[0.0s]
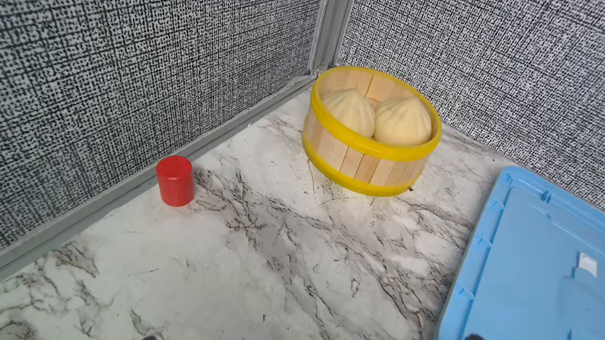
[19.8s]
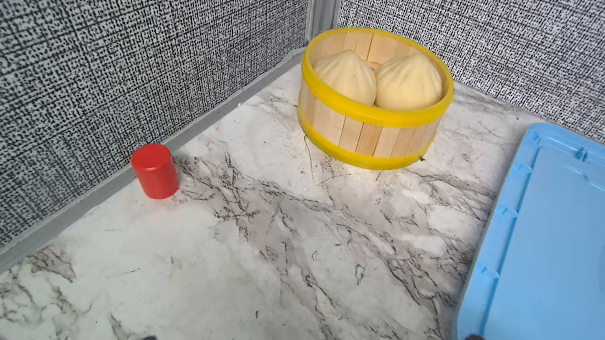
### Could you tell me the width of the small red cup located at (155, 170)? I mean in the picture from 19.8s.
About 3.1cm across.

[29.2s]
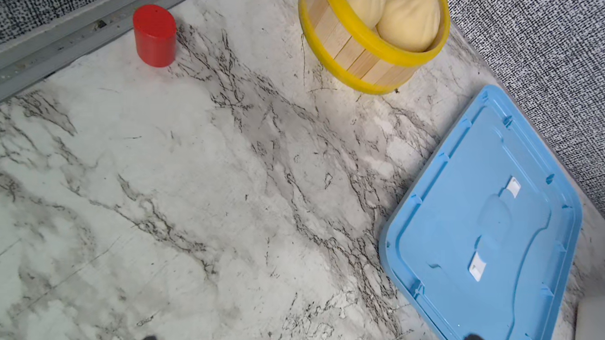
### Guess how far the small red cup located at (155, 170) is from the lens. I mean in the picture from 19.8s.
It's about 24.2cm away.

